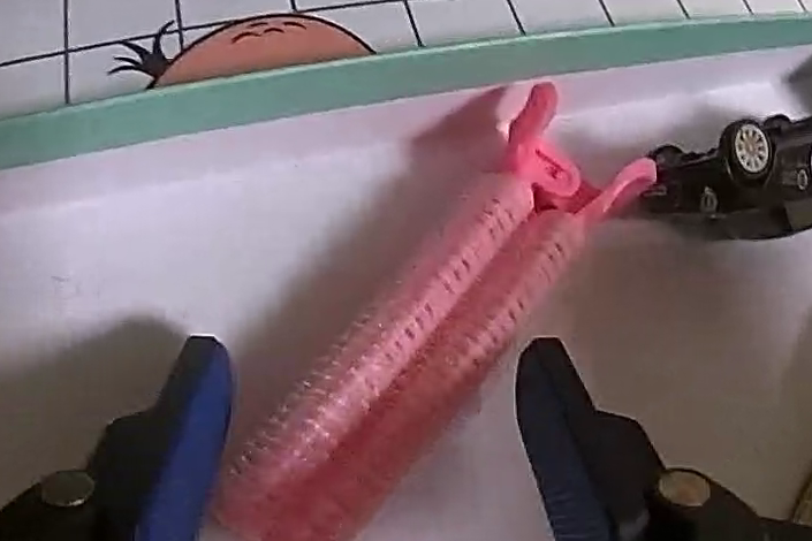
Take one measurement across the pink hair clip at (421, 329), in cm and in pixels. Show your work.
True size ≈ 2.4 cm
Endpoints: (379, 294), (483, 381)
Apparent size = √((483 - 379)² + (381 - 294)²) = 136 px
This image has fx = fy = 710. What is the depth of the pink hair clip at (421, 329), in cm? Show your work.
Distance = focal length · true size / apparent size = 710 · 2.4 / 136 = 12.5 cm
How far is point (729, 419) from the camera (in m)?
0.141
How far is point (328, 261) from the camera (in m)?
0.145
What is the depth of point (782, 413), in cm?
14.3
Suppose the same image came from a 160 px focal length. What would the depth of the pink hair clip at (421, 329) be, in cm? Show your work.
Distance = focal length · true size / apparent size = 160 · 2.4 / 136 = 2.8 cm
